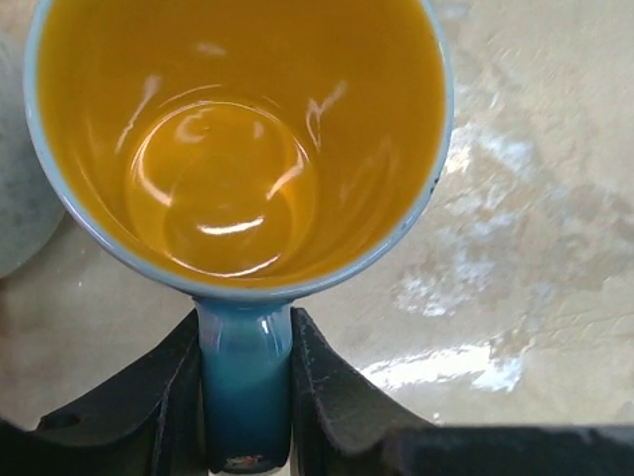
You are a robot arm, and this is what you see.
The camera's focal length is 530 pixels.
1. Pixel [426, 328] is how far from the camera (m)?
approx. 0.237 m
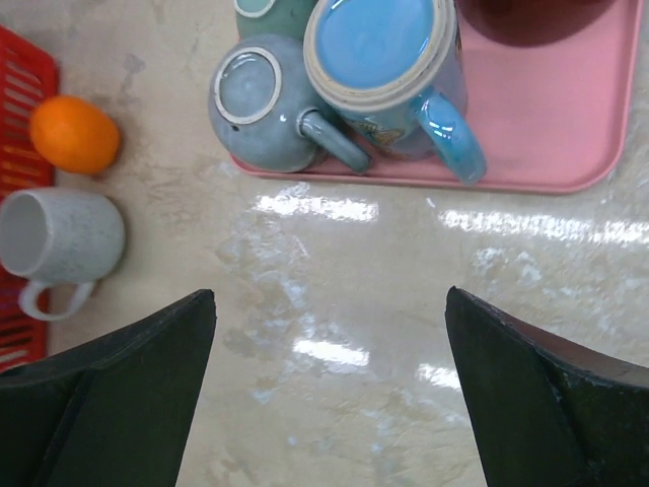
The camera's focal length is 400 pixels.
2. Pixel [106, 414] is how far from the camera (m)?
approx. 0.079 m
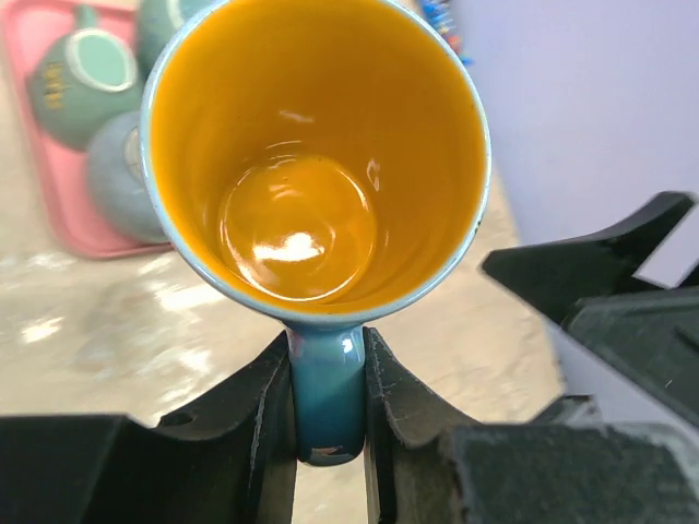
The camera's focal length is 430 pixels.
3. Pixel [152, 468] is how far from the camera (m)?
approx. 0.040 m
